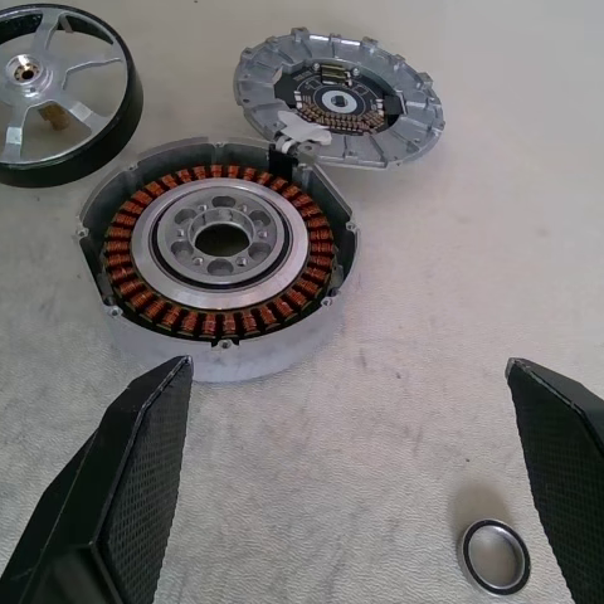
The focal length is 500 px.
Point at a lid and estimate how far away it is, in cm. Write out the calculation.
Position in the image: (347, 87)
Opposite edges: (234, 84), (442, 116)
Size in pixels = √((442 - 234)² + (116 - 84)²) = 210 px
True size ≈ 9.0 cm
Depth = focal length × true size / size in pixels = 500 × 9.0 / 210 = 21.4 cm
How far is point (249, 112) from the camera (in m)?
0.193
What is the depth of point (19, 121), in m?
0.192
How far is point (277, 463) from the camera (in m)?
0.149
